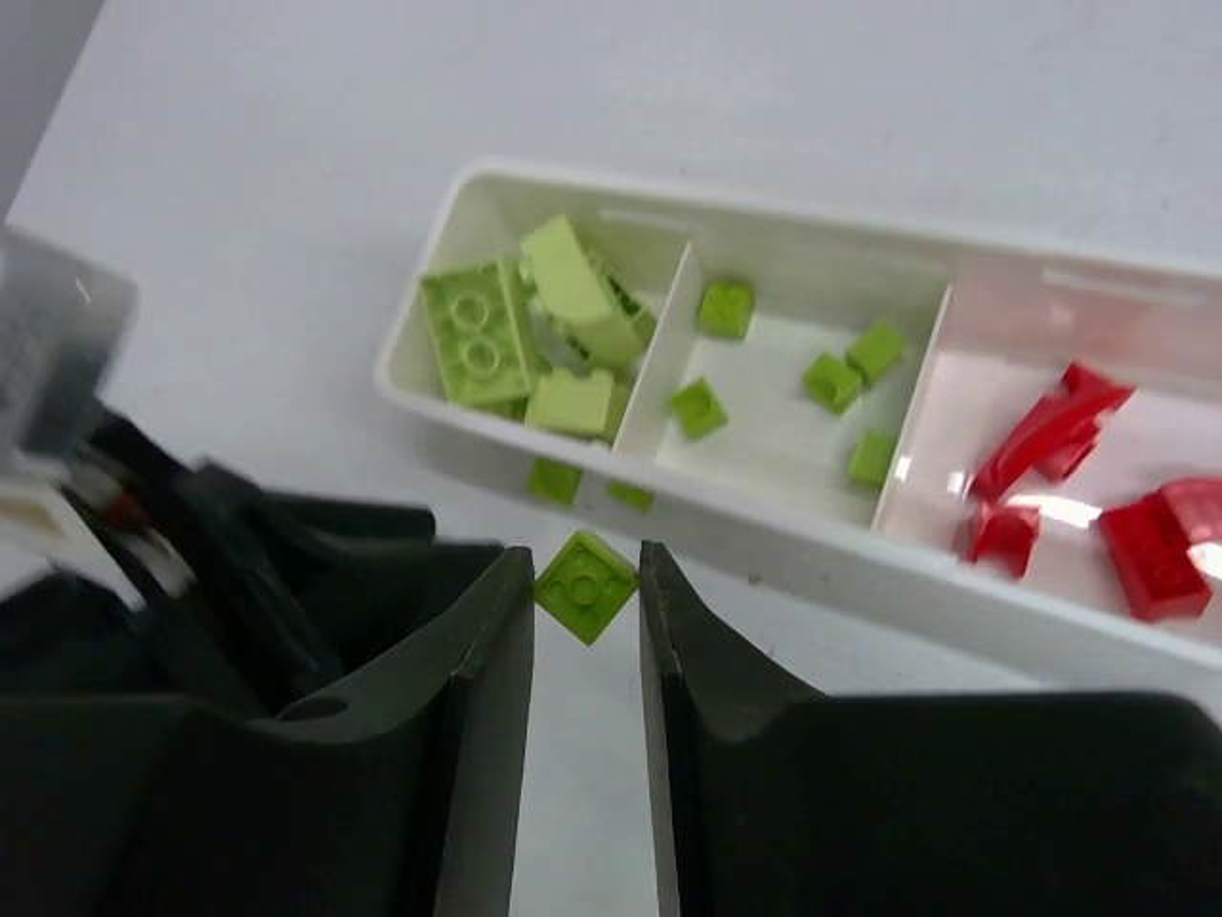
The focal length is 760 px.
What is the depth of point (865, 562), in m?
0.257
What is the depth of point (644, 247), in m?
0.278
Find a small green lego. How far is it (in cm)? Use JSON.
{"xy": [587, 579], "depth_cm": 14.5}
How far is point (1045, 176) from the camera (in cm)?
26.6
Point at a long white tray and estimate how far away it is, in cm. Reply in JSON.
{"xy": [804, 530], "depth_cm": 20.4}
